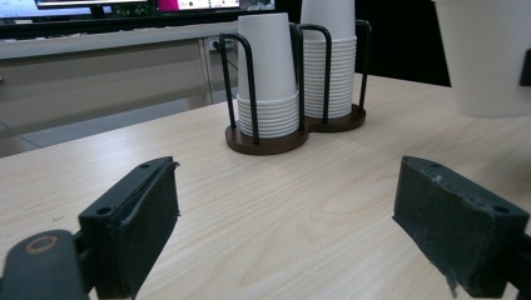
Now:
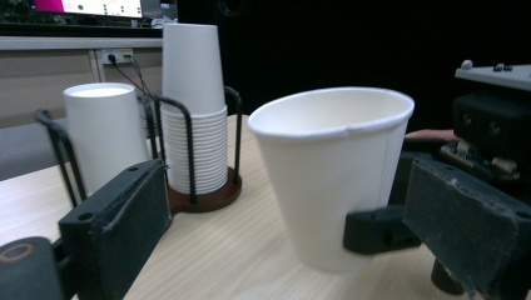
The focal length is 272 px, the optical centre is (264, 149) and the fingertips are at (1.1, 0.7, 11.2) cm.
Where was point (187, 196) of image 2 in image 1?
[320, 119]
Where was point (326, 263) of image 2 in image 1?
[496, 108]
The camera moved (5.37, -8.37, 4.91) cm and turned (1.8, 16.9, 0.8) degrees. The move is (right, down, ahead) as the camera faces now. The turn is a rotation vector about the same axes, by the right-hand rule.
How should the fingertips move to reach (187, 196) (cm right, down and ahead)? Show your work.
Same point in image 1: (320, 119)
Lens distortion: small
Corrected for the turn = (320, 119) rotated by (-1.8, -16.9, -0.8) degrees = (239, 128)
Disparity in y = 128 - 196 = -68 px
Pixels from centre = 128 - 149 = -21 px
Depth = (focal length * move down - pixels from centre * move ahead) / disparity = (272 * (-8.37) - (-21) * 4.91) / (-68) = (-2276.64 - (-103.11)) / (-68) = -2173.53 / (-68) = 32.0 cm
Right of the camera = (x - centre x) * depth / focal length = (187 - 264) * 32.0 / 272 = -9.1 cm
Down from the camera = (y - centre y) * depth / focal length = (196 - 149) * 32.0 / 272 = 5.5 cm
From the fingertips = (right, down, depth) - fingertips = (-9.1, 5.5, 32.0) - (1.1, 0.7, 11.2) = (-10.2, 4.8, 20.8) cm
Between the fingers? no
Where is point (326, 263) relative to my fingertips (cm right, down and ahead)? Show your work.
Same point in image 1: (496, 108)
Lens distortion: small
Corrected for the turn = (496, 108) rotated by (-1.8, -16.9, -0.8) degrees = (382, 121)
Disparity in y = 121 - 263 = -142 px
Pixels from centre = 121 - 149 = -28 px
Depth = (focal length * move down - pixels from centre * move ahead) / disparity = (272 * (-8.37) - (-28) * 4.91) / (-142) = (-2276.64 - (-137.48)) / (-142) = -2139.16 / (-142) = 15.1 cm
Right of the camera = (x - centre x) * depth / focal length = (326 - 264) * 15.1 / 272 = 3.4 cm
Down from the camera = (y - centre y) * depth / focal length = (263 - 149) * 15.1 / 272 = 6.3 cm
From the fingertips = (right, down, depth) - fingertips = (3.4, 6.3, 15.1) - (1.1, 0.7, 11.2) = (2.3, 5.6, 3.9) cm
Between the fingers? no
